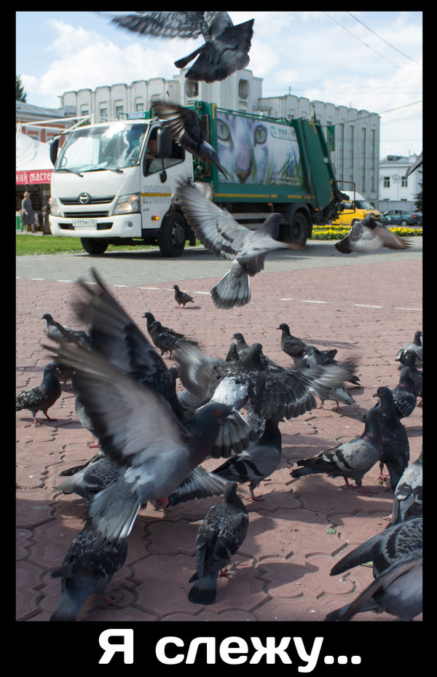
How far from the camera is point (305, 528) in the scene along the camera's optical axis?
3.54 metres

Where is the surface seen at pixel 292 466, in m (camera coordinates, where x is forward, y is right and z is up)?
(4.42, 0.52, -0.90)

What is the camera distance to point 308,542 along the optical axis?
11.1ft

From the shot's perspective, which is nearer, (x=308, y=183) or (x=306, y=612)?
(x=306, y=612)

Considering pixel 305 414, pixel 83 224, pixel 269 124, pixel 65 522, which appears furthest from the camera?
pixel 269 124

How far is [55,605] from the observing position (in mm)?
2789

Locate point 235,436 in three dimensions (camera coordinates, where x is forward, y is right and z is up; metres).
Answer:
(3.57, 0.10, -0.56)

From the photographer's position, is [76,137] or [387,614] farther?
[76,137]

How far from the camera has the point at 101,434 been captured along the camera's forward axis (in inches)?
101

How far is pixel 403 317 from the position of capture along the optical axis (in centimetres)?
991

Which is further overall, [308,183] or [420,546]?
[308,183]

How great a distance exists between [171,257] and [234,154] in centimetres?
383

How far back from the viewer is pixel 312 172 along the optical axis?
22438 mm

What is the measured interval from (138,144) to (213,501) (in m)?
13.9

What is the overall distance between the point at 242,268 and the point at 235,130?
48.2 ft

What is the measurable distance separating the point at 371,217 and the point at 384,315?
499 centimetres

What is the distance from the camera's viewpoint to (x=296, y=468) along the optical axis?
4.14m

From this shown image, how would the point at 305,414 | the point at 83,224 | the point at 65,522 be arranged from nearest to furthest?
the point at 65,522, the point at 305,414, the point at 83,224

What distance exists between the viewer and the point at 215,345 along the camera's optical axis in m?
7.70

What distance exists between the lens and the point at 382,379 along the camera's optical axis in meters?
6.39

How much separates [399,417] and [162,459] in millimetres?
2355

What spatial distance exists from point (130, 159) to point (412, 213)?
41.3 metres

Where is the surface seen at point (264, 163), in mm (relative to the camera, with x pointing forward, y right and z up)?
(20219, 1469, 5640)
